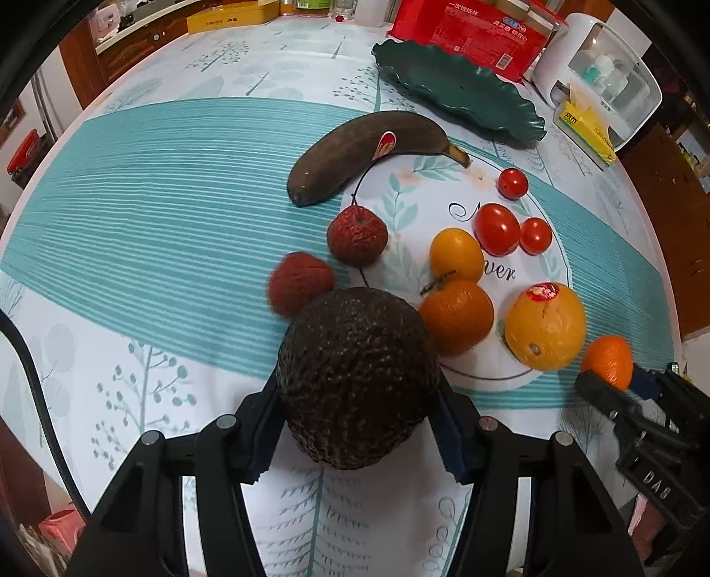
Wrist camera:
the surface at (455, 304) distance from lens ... 11.7 centimetres
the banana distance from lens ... 15.7 centimetres
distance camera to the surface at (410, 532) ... 10.8 centimetres
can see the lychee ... yes
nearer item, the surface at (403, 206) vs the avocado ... the avocado
